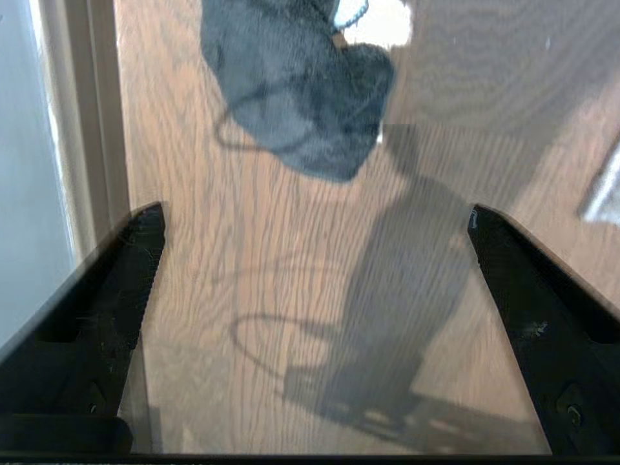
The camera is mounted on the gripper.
Q: Is pixel (221, 331) at less than 80 cm from the camera? Answer in JSON.
A: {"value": true}
Q: Of the two, pixel (502, 22) and pixel (369, 363), which one is farther back? Answer in JSON.
A: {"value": "pixel (369, 363)"}
Q: Work out how far pixel (560, 53) is from pixel (369, 363). I need it in centimetres. Answer in JSON.
A: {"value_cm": 33.8}
